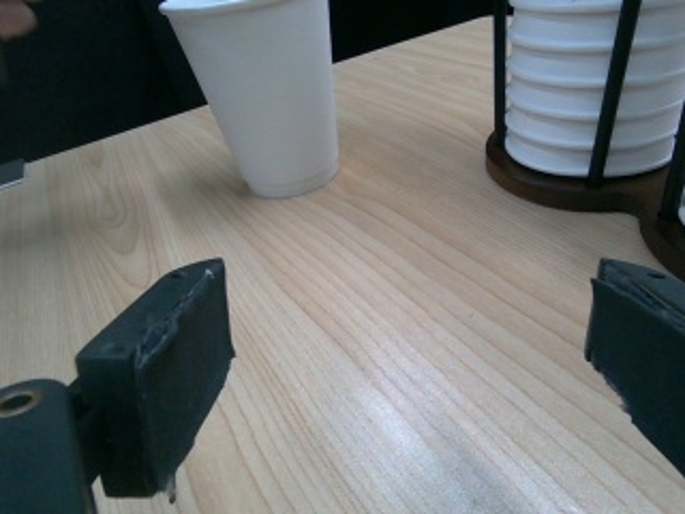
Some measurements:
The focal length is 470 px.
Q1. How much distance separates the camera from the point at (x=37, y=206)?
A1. 0.337 metres

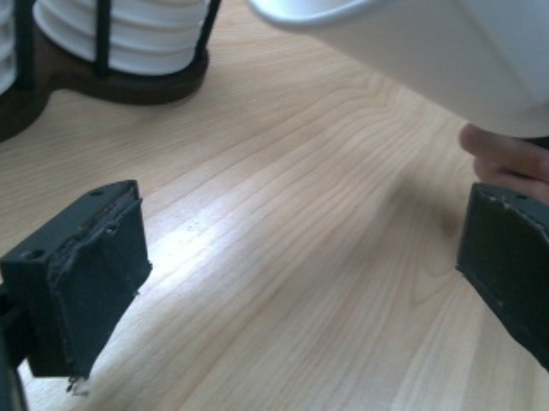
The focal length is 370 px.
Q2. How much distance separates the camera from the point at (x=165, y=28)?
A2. 0.188 metres

